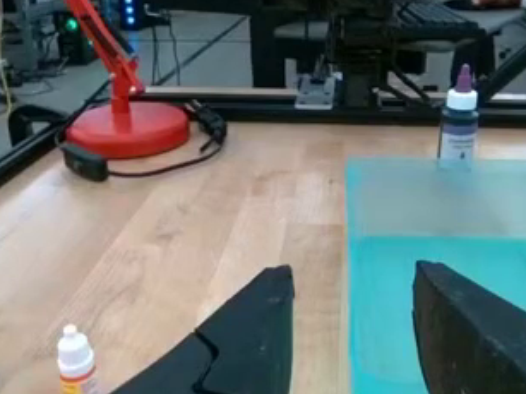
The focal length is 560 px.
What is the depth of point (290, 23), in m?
1.091
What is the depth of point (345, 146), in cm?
66.2
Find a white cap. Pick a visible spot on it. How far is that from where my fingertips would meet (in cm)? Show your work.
Where the fingertips would meet: pixel (349, 277), depth ≈ 11.0 cm
White cap: pixel (74, 346), depth ≈ 27.9 cm
Forward = object depth - fingertip depth = 27.9 - 11.0 = 16.9 cm
Right of the fingertips ≈ -12.3 cm
Down from the fingertips ≈ 6.5 cm
Total distance = √(forward² + right² + down²) = √(16.9² + (-12.3)² + 6.5²) = 21.9 cm
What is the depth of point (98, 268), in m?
0.422
